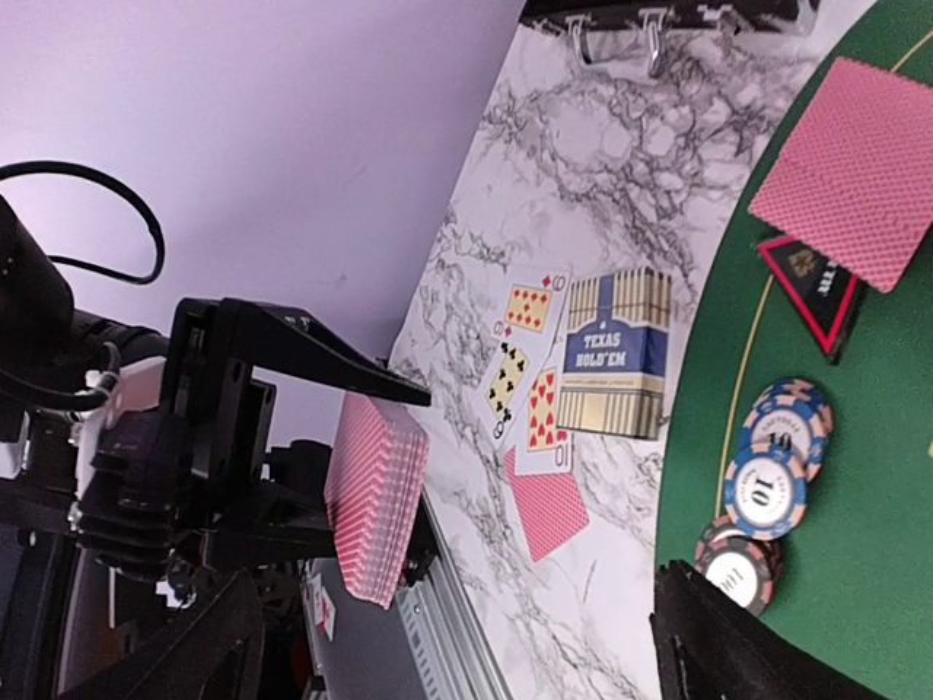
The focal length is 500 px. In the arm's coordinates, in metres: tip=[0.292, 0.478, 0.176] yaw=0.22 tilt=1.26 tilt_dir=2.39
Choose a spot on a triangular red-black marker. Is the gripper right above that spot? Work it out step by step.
Triangular red-black marker: at (824, 292)
Spot straight below the gripper: (788, 551)
Gap right in the picture ~ 0.046 m
Gap up in the picture ~ 0.094 m
Picture right, in the arm's axes = (cos(yaw), sin(yaw)) = (cos(0.22), sin(0.22)) = (0.976, 0.218)
Picture up, in the arm's axes = (-sin(yaw), cos(yaw)) = (-0.218, 0.976)
Move = gap right * picture right + gap up * picture up = 0.046 * (0.976, 0.218) + 0.094 * (-0.218, 0.976) = (0.024, 0.102) m
Target = tip + move = (0.292, 0.478) + (0.024, 0.102) = (0.316, 0.580) m
Length of the move = sqrt(0.024**2 + 0.102**2) = 0.105 m
Lined up (within 0.02 m)? 0.105 >= 0.02, so no
